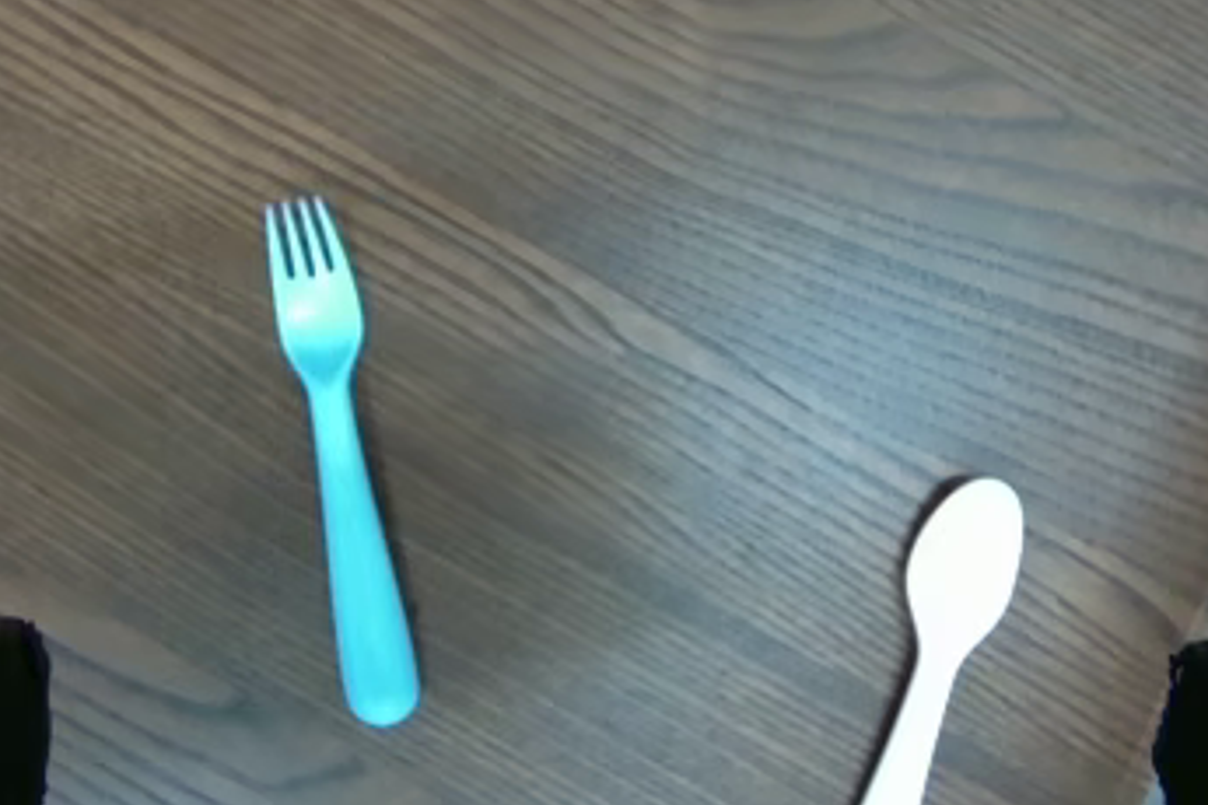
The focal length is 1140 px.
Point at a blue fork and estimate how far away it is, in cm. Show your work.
Position in the image: (316, 292)
Opposite edges: (301, 199), (382, 725)
Size in the image = √((382 − 301)² + (725 − 199)²) = 532 px
True size ≈ 15.9 cm
Depth = focal length × true size / size in the image = 1140 × 15.9 / 532 = 34.1 cm
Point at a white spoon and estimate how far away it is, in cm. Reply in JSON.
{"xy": [964, 558], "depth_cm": 34.7}
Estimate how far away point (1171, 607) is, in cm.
35.7
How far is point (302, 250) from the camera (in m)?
0.345
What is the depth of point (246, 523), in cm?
34.6
